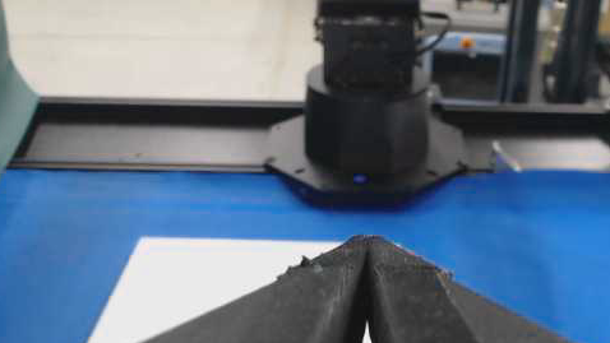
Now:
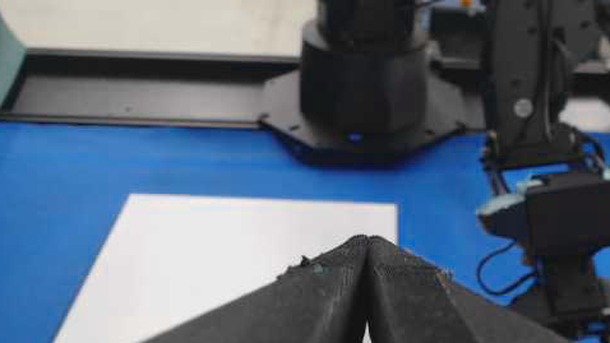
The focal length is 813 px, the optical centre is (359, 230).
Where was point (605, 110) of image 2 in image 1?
[604, 150]
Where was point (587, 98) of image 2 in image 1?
[587, 139]
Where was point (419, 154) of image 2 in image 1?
[422, 195]
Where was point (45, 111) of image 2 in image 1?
[57, 158]
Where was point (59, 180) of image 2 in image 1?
[71, 224]
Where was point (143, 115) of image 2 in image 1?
[152, 160]
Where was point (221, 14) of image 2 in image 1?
[227, 60]
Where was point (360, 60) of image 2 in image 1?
[363, 105]
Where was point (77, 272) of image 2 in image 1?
[89, 314]
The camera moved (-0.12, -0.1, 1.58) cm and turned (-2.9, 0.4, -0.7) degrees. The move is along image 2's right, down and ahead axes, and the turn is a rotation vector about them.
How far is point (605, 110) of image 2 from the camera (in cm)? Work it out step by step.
Same point in image 1: (604, 150)
Lens distortion: small
Corrected for the turn = (604, 150) rotated by (2.9, -0.4, 0.7) degrees = (601, 111)
Disparity in x = 601 - 605 = -4 px, too small to triangulate
Estimated depth ≈ 89.2 cm
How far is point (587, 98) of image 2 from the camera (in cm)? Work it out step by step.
Same point in image 1: (587, 139)
Lens distortion: small
Corrected for the turn = (587, 139) rotated by (2.9, -0.4, 0.7) degrees = (584, 100)
Disparity in x = 584 - 587 = -3 px, too small to triangulate
Estimated depth ≈ 91.5 cm
